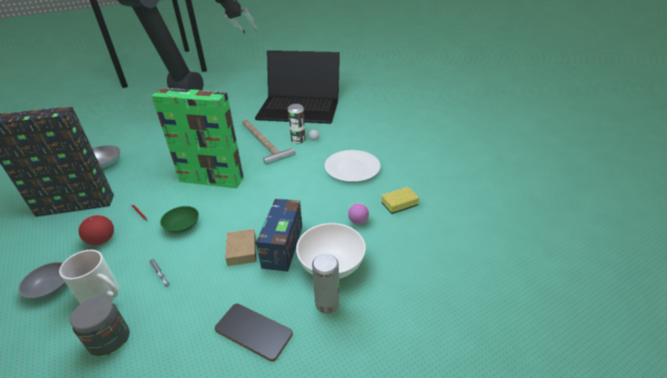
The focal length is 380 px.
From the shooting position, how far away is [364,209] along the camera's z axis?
100.3 centimetres

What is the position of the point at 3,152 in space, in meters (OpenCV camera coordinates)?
(-0.824, -0.091, 0.955)

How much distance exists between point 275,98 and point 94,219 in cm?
91.1

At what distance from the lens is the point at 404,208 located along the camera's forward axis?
106.8cm

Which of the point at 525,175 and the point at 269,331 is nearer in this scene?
the point at 269,331

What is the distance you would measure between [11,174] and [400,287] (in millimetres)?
1029

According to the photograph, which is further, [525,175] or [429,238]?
[525,175]

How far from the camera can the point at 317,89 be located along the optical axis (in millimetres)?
1638

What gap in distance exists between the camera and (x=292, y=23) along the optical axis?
2.68 metres

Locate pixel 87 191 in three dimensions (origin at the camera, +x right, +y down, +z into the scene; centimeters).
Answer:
(-68.7, 0.8, 106.8)

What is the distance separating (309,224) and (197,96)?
454 mm

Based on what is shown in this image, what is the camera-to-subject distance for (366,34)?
7.988ft

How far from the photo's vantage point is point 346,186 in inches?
45.99

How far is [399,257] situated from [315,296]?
0.25 metres

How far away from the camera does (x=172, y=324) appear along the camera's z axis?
79.9 centimetres

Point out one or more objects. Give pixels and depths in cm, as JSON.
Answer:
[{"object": "box", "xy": [280, 235], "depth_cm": 87.5}, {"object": "sponge", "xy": [399, 200], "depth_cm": 106.1}, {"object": "bowl", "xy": [42, 282], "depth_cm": 89.0}]

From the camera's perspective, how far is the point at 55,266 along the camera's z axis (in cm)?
90.6

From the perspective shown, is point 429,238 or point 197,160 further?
point 197,160
